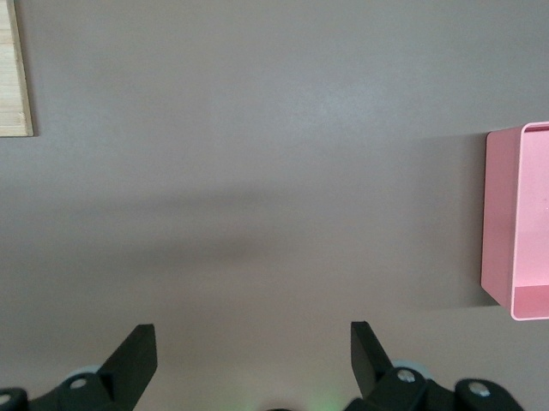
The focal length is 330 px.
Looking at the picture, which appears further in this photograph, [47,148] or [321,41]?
[47,148]

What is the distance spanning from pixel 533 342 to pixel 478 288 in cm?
17.2

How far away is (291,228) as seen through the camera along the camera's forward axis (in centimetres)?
62.8

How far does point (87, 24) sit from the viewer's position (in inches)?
22.24

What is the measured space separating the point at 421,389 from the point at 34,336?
820mm

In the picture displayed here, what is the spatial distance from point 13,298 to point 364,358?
2.582 ft

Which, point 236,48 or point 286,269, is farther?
point 286,269

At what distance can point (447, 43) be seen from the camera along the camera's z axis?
563mm

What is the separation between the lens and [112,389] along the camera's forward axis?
0.113 metres

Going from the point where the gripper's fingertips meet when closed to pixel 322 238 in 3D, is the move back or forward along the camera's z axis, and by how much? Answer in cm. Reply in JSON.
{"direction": "forward", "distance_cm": 46.8}

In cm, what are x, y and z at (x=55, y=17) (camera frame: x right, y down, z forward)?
(-37.9, -32.5, 56.3)

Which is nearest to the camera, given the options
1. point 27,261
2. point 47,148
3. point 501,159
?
point 501,159

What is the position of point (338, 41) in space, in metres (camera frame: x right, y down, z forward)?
(0.106, -0.284, 0.566)

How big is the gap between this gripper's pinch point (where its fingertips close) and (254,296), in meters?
0.507

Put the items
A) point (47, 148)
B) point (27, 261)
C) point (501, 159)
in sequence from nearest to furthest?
point (501, 159) < point (47, 148) < point (27, 261)

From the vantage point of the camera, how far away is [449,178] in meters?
0.607

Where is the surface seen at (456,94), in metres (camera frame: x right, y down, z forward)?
(0.317, -0.198, 0.579)

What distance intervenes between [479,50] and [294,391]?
2.430ft

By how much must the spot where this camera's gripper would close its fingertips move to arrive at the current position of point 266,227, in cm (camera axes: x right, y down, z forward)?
(-0.9, -2.1, 46.5)

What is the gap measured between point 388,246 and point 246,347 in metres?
0.349

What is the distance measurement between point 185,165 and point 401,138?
39.5 centimetres

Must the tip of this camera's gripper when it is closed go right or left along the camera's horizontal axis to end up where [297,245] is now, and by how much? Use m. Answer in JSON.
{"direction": "right", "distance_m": 0.050}

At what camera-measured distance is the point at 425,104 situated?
1.912 ft

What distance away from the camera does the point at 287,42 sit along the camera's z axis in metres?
0.567

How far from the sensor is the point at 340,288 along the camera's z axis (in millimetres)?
650

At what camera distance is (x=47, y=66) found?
1.895ft
